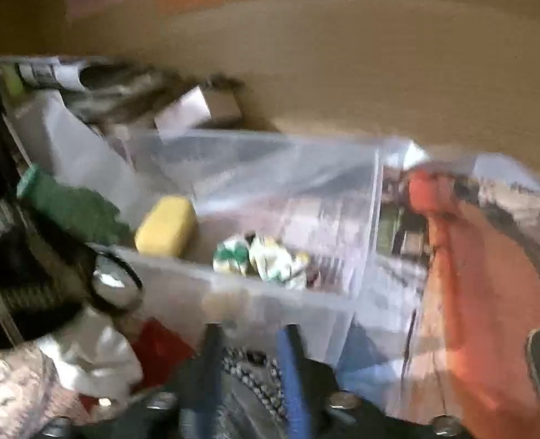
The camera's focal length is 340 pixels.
Question: What depth does the camera see the crumpled white-green cloth located at <263, 260> at?
Answer: The distance between the lens and the crumpled white-green cloth located at <263, 260> is 24 centimeters.

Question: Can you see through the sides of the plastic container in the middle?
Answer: Yes, its sides are see-through.

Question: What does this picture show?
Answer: A clear plastic bin holding a yellow block and a green and white crumpled item, with a jumble of fabrics and other things around it and dark gripper fingers at the bottom.

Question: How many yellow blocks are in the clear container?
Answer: One.

